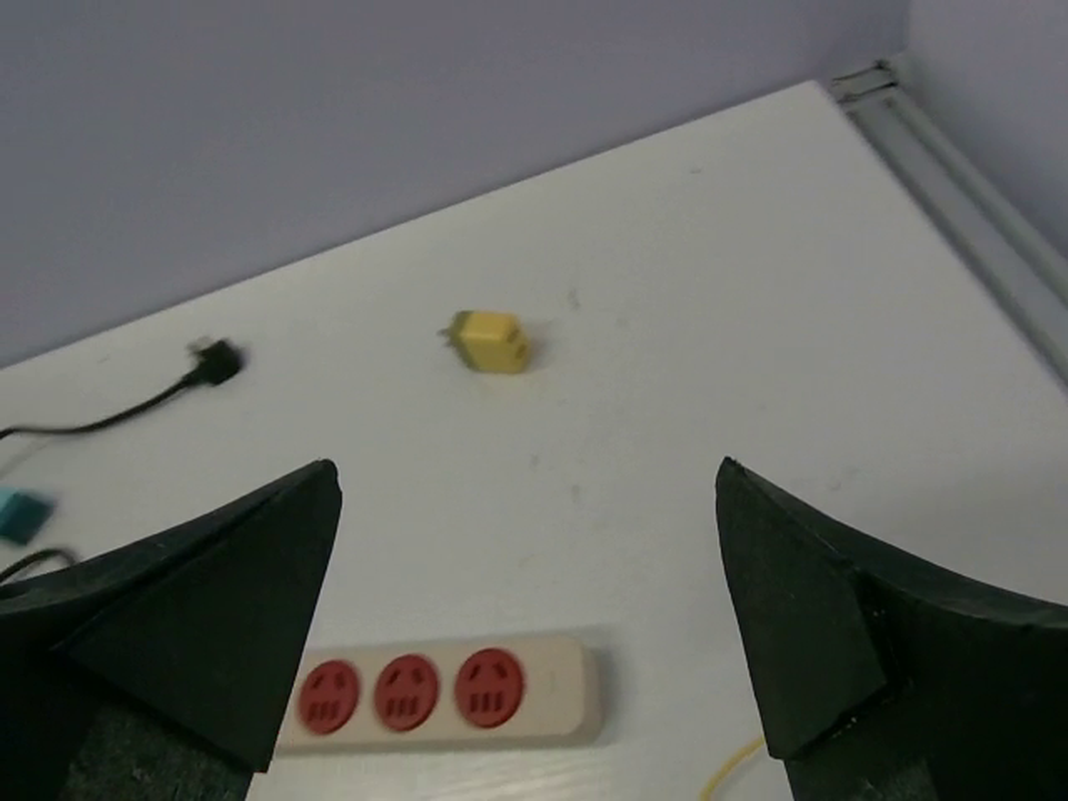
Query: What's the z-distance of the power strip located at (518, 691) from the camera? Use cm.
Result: 30.6 centimeters
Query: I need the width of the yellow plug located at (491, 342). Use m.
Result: 0.055 meters
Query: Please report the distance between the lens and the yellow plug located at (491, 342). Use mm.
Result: 437 millimeters
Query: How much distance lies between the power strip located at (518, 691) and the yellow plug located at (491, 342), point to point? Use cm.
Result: 22.0 centimeters
